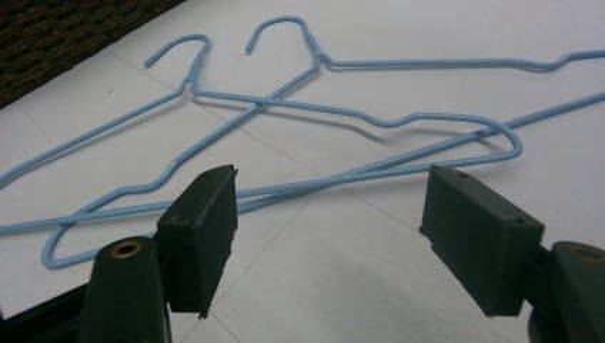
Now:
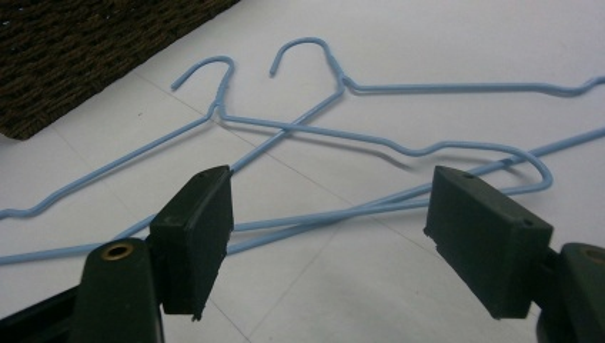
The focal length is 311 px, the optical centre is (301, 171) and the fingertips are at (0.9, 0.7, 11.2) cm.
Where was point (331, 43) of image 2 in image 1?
[309, 21]
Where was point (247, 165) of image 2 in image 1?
[218, 139]
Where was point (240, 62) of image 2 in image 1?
[216, 40]
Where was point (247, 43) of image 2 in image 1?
[224, 22]
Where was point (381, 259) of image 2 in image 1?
[350, 229]
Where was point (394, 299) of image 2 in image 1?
[362, 268]
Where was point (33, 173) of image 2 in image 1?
out of view
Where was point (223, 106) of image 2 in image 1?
[196, 82]
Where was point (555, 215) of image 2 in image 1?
[525, 183]
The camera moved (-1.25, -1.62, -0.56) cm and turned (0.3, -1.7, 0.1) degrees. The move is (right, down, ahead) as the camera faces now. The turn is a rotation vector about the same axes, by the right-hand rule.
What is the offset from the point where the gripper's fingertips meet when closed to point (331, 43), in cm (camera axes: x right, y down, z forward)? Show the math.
In image 1: (309, 21)
Lens distortion: small
Corrected for the turn = (309, 21) rotated by (-0.3, 1.7, -0.1) degrees = (318, 23)
Shift in y = 23 - 43 = -20 px
Pixels from centre = 23 - 171 = -148 px
Depth = (focal length * move down - pixels from centre * move ahead) / shift = (311 * (-1.62) - (-148) * (-0.56)) / (-20) = (-503.82 - 82.88) / (-20) = -586.7 / (-20) = 29.3 cm
Right of the camera = (x - centre x) * depth / focal length = (331 - 301) * 29.3 / 311 = 2.8 cm
Down from the camera = (y - centre y) * depth / focal length = (43 - 171) * 29.3 / 311 = -12.1 cm
Offset = (right, down, depth) - fingertips = (2.8, -12.1, 29.3) - (0.9, 0.7, 11.2) = (1.9, -12.8, 18.1) cm
Would the fingertips close on that exact spot? no
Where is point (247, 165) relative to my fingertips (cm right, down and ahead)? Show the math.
In image 1: (218, 139)
Lens distortion: small
Corrected for the turn = (218, 139) rotated by (-0.3, 1.7, -0.1) degrees = (228, 141)
Shift in y = 141 - 165 = -24 px
Pixels from centre = 141 - 171 = -30 px
Depth = (focal length * move down - pixels from centre * move ahead) / shift = (311 * (-1.62) - (-30) * (-0.56)) / (-24) = (-503.82 - 16.8) / (-24) = -520.62 / (-24) = 21.7 cm
Right of the camera = (x - centre x) * depth / focal length = (247 - 301) * 21.7 / 311 = -3.8 cm
Down from the camera = (y - centre y) * depth / focal length = (165 - 171) * 21.7 / 311 = -0.4 cm
Offset = (right, down, depth) - fingertips = (-3.8, -0.4, 21.7) - (0.9, 0.7, 11.2) = (-4.7, -1.1, 10.5) cm
Would the fingertips close on that exact spot? no
